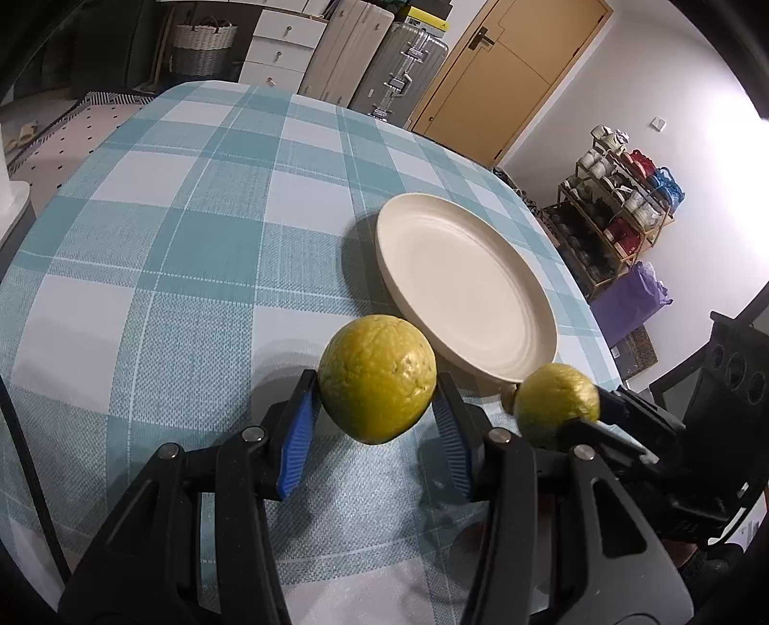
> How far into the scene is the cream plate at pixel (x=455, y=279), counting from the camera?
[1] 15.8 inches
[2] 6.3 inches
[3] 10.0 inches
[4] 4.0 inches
3
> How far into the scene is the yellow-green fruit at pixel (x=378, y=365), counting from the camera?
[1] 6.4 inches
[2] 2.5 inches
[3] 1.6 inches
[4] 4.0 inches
4
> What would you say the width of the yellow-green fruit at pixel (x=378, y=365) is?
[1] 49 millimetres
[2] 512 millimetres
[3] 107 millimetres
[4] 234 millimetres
1
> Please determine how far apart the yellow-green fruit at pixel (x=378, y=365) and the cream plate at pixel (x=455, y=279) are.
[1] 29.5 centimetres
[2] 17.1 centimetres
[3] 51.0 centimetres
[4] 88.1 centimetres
2
